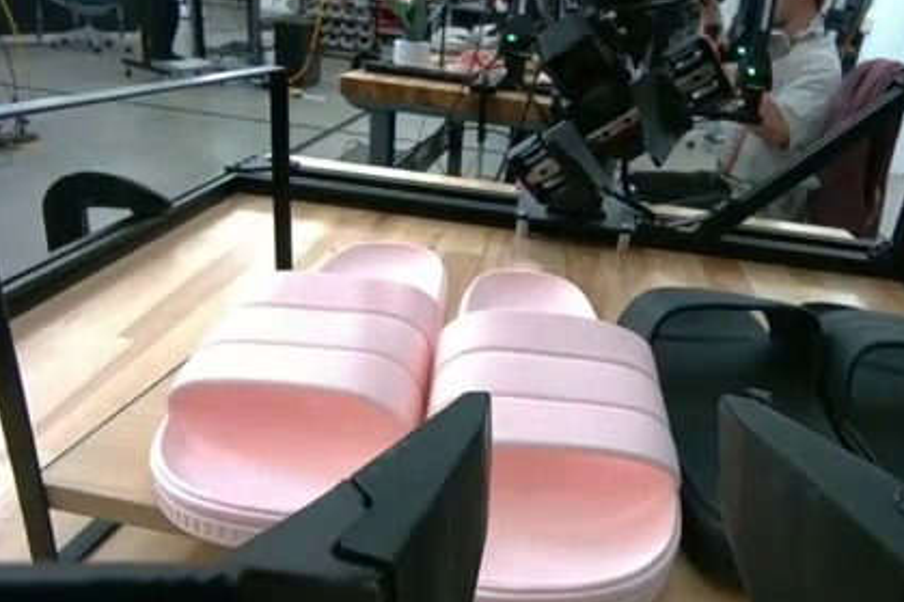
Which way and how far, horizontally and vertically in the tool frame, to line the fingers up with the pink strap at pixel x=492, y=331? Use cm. Left: 3.4 centimeters, down: 4.6 centimeters
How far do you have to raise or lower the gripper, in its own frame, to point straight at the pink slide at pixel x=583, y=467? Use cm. Down: 7.4 centimeters
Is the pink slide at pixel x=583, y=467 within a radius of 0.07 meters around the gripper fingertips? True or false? False
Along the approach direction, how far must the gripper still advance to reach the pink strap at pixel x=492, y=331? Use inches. About 6.1 inches
